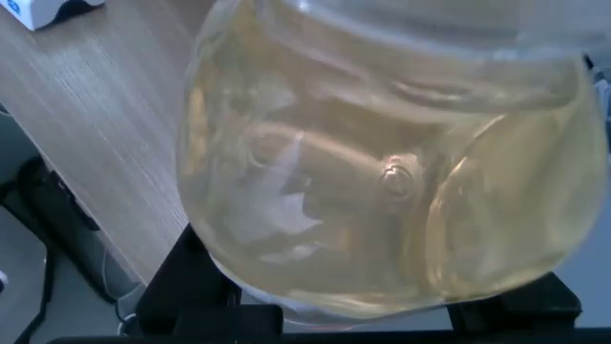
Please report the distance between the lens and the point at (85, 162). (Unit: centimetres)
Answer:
approximately 40.6 centimetres
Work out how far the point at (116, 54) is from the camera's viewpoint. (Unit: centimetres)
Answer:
approximately 46.6 centimetres
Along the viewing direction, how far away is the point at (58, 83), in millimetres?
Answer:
approximately 415 millimetres
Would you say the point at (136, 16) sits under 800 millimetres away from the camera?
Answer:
yes
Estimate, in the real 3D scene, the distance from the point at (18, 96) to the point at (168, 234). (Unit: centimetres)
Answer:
approximately 25.2 centimetres
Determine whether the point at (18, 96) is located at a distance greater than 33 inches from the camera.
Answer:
no
